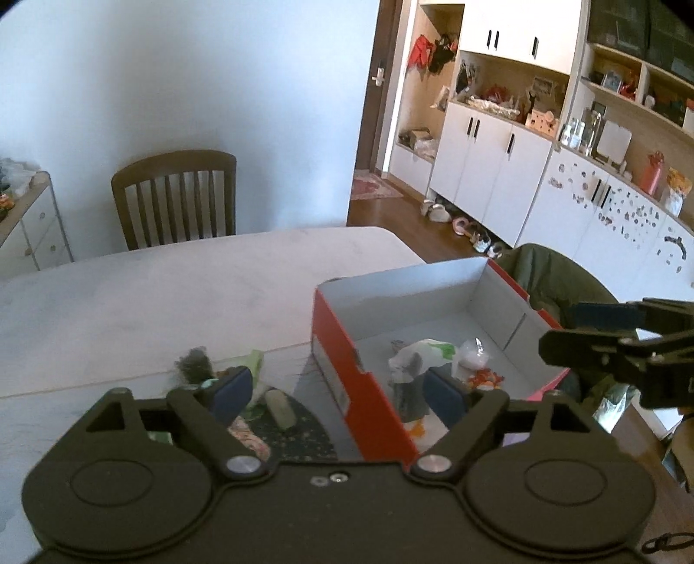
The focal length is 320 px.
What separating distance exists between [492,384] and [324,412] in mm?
226

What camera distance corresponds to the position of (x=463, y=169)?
7.294ft

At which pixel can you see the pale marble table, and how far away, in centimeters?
[174,294], 46.4 centimeters

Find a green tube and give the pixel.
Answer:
(254, 362)

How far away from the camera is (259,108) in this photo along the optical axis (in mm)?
1034

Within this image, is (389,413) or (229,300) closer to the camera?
(389,413)

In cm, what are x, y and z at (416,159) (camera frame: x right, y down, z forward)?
(67.7, -123.3, 268.9)

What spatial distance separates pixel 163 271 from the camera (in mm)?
502

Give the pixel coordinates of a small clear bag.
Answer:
[473, 354]

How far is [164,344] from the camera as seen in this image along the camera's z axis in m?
0.390

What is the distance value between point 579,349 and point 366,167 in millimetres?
3337

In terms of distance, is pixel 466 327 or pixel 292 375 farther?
pixel 466 327

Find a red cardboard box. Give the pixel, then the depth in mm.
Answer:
[347,391], 323 mm

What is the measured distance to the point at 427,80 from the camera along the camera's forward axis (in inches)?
99.25

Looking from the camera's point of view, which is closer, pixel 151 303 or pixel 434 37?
pixel 151 303

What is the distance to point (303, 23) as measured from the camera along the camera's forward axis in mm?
865

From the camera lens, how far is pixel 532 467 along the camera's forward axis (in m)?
0.051

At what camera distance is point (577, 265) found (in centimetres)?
65.3

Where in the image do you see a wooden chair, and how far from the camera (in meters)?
[174, 195], 1.024 meters

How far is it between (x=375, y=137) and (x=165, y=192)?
2.527 meters

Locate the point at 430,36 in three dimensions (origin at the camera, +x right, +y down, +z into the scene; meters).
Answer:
(0.831, -2.425, 2.215)

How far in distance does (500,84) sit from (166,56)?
238.0cm
